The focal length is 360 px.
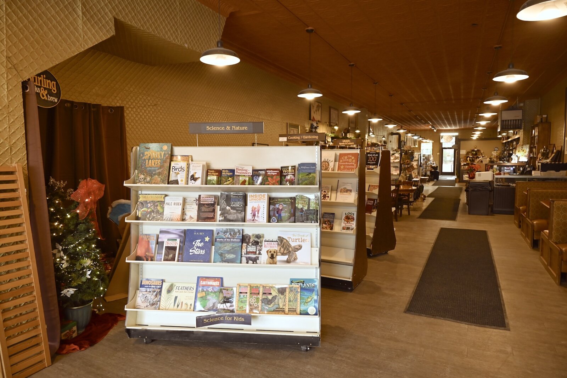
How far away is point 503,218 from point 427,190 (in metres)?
8.60

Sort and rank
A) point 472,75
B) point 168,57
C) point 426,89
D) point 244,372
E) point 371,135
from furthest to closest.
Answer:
point 371,135 > point 426,89 > point 472,75 > point 168,57 > point 244,372

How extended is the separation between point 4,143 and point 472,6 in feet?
19.9

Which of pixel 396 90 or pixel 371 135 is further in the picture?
pixel 371 135

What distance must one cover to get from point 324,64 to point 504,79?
13.6 feet

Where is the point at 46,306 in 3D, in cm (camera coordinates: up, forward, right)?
(-104, 318, -210)

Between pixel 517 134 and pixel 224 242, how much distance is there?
615 inches

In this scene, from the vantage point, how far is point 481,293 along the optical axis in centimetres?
457

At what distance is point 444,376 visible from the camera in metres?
2.85

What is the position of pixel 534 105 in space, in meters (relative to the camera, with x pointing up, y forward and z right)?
(3.07, 13.18, 9.19)

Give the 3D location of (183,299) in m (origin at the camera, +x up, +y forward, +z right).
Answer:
(-1.04, 3.38, -0.94)

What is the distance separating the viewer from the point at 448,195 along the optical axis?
15961mm

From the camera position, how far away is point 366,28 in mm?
6219

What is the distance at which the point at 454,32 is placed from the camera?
637 cm

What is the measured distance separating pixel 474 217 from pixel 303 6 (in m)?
7.86

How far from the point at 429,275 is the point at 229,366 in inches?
137

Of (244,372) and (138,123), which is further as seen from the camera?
(138,123)

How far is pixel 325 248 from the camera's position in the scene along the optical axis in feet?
16.2

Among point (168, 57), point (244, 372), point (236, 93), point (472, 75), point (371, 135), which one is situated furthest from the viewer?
point (371, 135)

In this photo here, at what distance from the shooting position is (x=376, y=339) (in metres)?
3.45

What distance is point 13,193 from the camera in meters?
2.91

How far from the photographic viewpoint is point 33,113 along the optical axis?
3133 mm

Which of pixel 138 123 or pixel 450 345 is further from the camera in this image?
pixel 138 123
